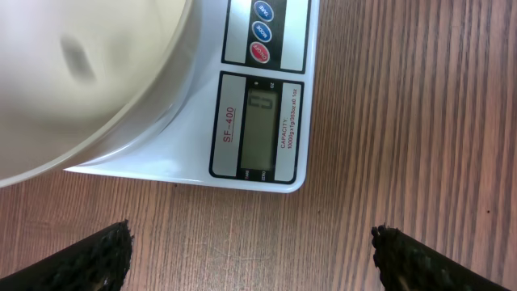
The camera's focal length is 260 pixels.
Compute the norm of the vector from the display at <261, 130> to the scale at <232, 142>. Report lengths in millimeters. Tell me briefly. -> It's about 20 mm.
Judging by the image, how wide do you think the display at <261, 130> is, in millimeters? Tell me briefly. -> I'd say 22 mm.
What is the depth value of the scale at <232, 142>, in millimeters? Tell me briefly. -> Close to 165 mm.
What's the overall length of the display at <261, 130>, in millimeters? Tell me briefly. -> Roughly 50 mm.
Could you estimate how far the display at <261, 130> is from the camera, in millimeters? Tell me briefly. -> The display at <261, 130> sits about 167 mm away.
